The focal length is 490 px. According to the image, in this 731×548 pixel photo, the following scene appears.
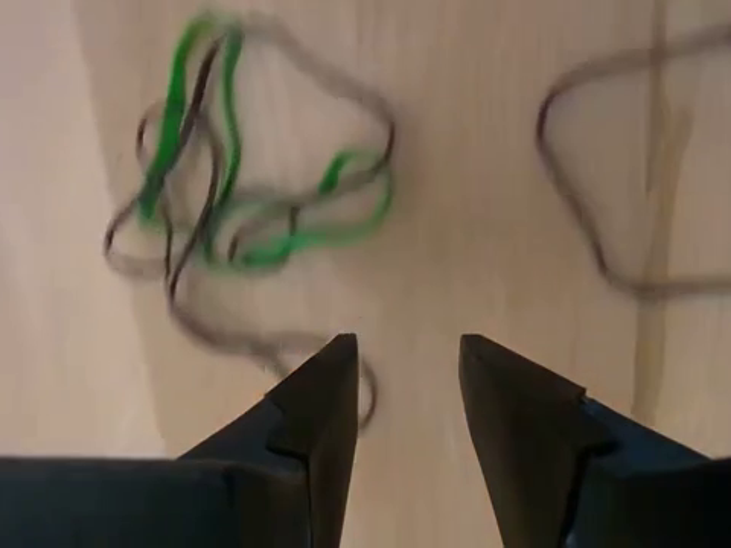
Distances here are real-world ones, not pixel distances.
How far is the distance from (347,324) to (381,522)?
8.9 centimetres

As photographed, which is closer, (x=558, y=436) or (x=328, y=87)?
(x=558, y=436)

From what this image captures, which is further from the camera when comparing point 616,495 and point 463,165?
point 463,165

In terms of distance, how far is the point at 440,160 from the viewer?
169 mm

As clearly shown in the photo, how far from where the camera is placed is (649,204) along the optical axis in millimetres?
168

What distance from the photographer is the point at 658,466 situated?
0.055m

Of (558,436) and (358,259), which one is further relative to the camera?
(358,259)

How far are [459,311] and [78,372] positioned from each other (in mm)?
154

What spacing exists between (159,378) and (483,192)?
0.144 meters

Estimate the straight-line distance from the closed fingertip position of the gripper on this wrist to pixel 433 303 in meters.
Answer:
0.074

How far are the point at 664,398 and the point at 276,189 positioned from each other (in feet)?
0.537

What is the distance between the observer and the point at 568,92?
0.528ft

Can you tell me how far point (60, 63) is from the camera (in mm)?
170

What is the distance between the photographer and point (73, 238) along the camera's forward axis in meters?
0.185

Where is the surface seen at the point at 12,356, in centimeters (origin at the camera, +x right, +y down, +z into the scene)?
(-14.3, 3.4, 19.9)

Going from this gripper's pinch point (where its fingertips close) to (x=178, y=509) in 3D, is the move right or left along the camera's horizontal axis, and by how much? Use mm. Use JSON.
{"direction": "left", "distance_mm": 24}

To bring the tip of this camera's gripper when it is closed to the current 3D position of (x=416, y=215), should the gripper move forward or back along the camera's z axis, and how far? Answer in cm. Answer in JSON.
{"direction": "forward", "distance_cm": 6.5}

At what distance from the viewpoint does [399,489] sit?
201 mm

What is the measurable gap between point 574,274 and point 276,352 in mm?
114

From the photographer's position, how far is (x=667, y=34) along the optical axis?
155mm

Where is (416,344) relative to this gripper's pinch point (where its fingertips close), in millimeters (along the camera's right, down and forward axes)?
(9, 7, 76)

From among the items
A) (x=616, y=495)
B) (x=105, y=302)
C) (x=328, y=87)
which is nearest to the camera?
(x=616, y=495)

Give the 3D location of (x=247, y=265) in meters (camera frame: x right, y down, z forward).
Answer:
(-0.044, -0.003, 0.183)

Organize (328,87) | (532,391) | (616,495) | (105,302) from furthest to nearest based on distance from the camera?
1. (105,302)
2. (328,87)
3. (532,391)
4. (616,495)

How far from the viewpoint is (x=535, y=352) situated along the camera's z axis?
0.183 m

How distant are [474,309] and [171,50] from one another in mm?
138

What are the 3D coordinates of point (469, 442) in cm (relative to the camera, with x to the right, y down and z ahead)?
(4.1, 6.7, 19.4)
